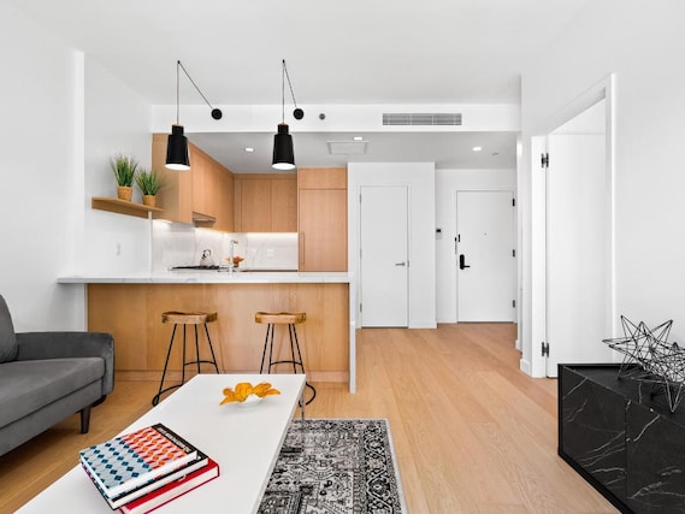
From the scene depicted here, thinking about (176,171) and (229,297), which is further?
(176,171)

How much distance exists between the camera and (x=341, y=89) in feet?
12.2

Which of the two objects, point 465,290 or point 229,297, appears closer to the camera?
point 229,297

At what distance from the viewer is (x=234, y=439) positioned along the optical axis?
133cm

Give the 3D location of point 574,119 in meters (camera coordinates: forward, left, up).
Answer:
(3.05, -1.94, 1.15)

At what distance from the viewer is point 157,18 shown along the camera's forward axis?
2.63m

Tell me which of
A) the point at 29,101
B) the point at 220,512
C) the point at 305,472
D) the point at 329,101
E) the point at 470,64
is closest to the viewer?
the point at 220,512

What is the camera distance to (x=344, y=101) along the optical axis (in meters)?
4.01

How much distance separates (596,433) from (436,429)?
0.88m

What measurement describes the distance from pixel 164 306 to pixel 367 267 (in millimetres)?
3057

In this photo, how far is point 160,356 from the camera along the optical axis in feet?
10.5

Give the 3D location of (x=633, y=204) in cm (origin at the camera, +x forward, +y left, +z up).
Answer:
(205, -164, 30)

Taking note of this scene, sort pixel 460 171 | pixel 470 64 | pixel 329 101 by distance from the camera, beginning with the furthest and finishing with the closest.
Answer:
pixel 460 171 > pixel 329 101 > pixel 470 64

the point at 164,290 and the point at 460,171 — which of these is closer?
the point at 164,290

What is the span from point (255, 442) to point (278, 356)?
1933 mm

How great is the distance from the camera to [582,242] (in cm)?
313

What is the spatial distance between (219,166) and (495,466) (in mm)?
5056

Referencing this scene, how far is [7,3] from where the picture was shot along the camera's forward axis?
8.27 ft

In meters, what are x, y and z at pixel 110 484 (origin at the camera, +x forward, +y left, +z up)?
(0.97, 0.61, -0.60)

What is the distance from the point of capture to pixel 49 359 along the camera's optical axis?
2309mm

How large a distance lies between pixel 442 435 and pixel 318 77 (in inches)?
125

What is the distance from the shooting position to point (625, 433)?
1.55m

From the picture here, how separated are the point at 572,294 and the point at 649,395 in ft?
5.57
